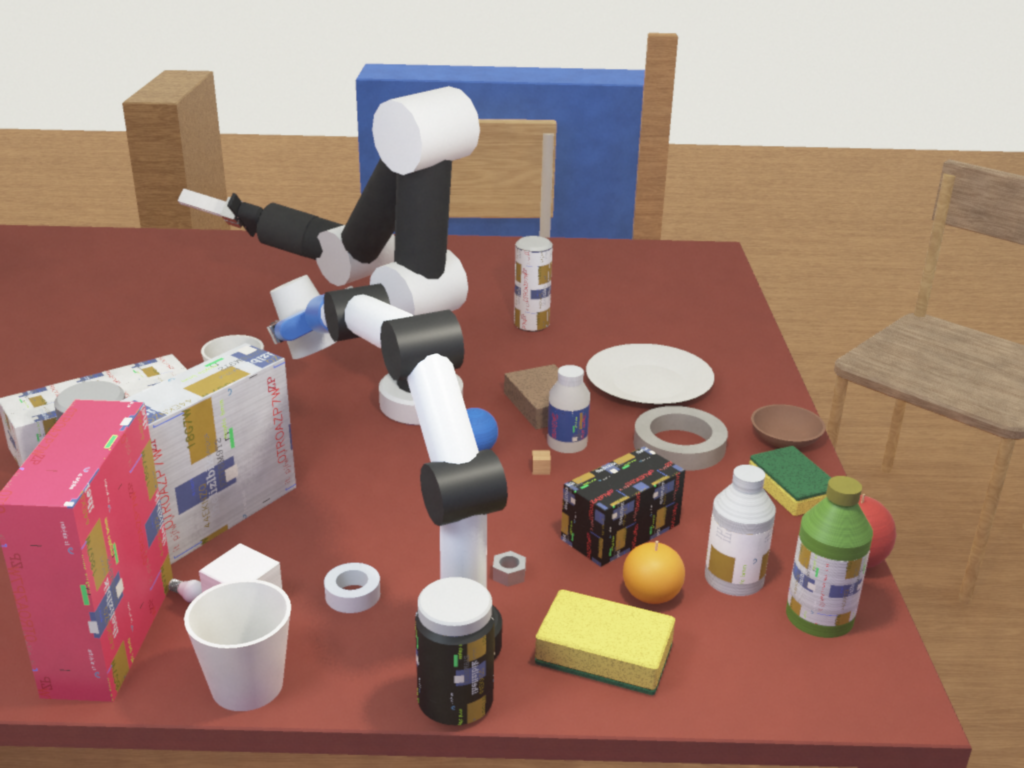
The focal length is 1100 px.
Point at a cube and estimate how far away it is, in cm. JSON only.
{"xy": [541, 462], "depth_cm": 128.3}
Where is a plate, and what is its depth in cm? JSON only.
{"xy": [650, 373], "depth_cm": 151.2}
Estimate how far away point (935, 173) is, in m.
5.294
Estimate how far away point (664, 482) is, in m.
1.156
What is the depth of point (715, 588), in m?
1.112
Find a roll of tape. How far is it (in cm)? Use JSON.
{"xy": [682, 422], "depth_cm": 138.1}
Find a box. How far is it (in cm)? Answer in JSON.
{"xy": [86, 548], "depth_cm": 89.0}
